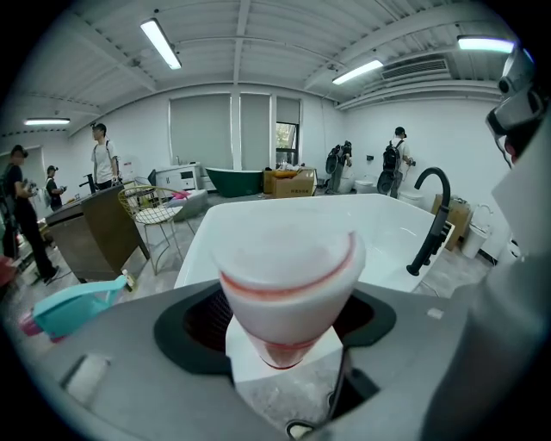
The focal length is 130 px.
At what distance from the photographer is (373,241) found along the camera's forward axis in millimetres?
1009

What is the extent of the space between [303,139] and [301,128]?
0.289 metres

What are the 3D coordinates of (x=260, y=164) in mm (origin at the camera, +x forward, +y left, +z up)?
(3097, 415, 1377)

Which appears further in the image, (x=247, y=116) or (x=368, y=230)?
(x=247, y=116)

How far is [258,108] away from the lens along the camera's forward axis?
2499mm

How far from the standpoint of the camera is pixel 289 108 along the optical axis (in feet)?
8.766

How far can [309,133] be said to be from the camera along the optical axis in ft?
9.772

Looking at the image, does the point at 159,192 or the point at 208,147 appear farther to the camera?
the point at 208,147

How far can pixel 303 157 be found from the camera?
3208 mm

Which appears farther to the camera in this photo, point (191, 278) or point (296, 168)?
point (296, 168)

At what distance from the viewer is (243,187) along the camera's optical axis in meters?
2.542

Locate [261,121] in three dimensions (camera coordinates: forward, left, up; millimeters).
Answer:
(2649, 374, 2358)

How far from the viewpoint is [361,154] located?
9.523 feet

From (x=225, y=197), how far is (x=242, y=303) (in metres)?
2.766

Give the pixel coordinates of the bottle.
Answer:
(289,276)

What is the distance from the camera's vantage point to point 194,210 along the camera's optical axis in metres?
1.711

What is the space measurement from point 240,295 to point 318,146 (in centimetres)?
389.6

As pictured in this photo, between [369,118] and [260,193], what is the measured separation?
336.4cm
